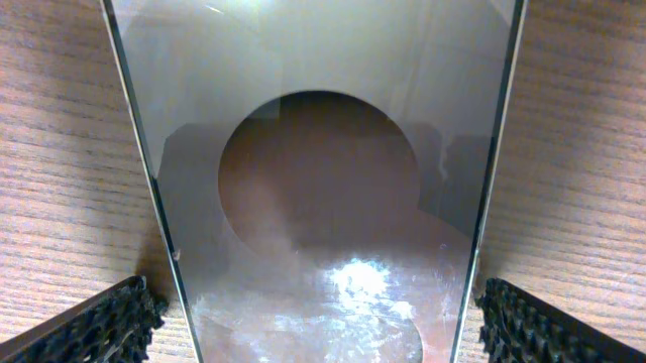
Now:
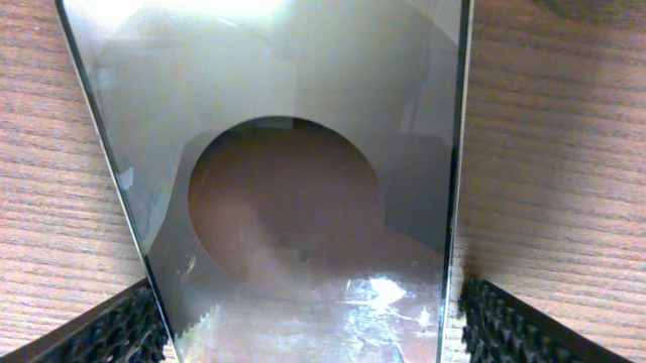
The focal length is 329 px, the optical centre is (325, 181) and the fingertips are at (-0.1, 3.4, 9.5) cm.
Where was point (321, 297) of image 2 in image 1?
[345, 278]
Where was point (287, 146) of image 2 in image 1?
[325, 122]
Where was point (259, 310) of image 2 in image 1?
[281, 290]
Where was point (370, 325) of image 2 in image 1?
[393, 307]
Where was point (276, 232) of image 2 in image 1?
[301, 211]
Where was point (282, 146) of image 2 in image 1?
[320, 122]
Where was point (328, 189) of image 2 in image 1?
[367, 170]
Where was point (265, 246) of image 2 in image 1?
[289, 225]
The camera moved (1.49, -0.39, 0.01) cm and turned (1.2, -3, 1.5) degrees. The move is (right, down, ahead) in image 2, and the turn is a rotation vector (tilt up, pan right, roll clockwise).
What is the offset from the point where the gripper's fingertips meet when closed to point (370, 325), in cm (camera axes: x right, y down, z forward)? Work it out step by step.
In image 1: (393, 307)
Lens distortion: small
Corrected for the turn = (393, 307) rotated by (-1.2, 3, -1.5) degrees = (415, 315)
Disparity in x = 415 - 370 = 45 px
Pixels from centre = 415 - 325 = 90 px
Depth = (focal length · move right - pixels from centre · move ahead) / disparity = (329 · 1.49 - 90 · 0.01) / 45 = (490.21 - 0.9) / 45 = 489.31 / 45 = 10.9 cm
Right of the camera = (x - centre x) · depth / focal length = (370 - 325) · 10.9 / 329 = 1.5 cm
Down from the camera = (y - centre y) · depth / focal length = (325 - 181) · 10.9 / 329 = 4.8 cm
From the fingertips = (right, down, depth) - fingertips = (1.5, 4.8, 10.9) - (-0.1, 3.4, 9.5) = (1.6, 1.4, 1.4) cm
Between the fingers? no
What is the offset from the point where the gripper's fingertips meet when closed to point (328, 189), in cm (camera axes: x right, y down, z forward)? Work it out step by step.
In image 1: (367, 170)
Lens distortion: small
Corrected for the turn = (367, 170) rotated by (-1.2, 3, -1.5) degrees = (384, 176)
Disparity in x = 384 - 328 = 56 px
Pixels from centre = 384 - 325 = 59 px
Depth = (focal length · move right - pixels from centre · move ahead) / disparity = (329 · 1.49 - 59 · 0.01) / 56 = (490.21 - 0.59) / 56 = 489.62 / 56 = 8.7 cm
Right of the camera = (x - centre x) · depth / focal length = (328 - 325) · 8.7 / 329 = 0.1 cm
Down from the camera = (y - centre y) · depth / focal length = (189 - 181) · 8.7 / 329 = 0.2 cm
From the fingertips = (right, down, depth) - fingertips = (0.1, 0.2, 8.7) - (-0.1, 3.4, 9.5) = (0.2, -3.2, -0.8) cm
Between the fingers? no
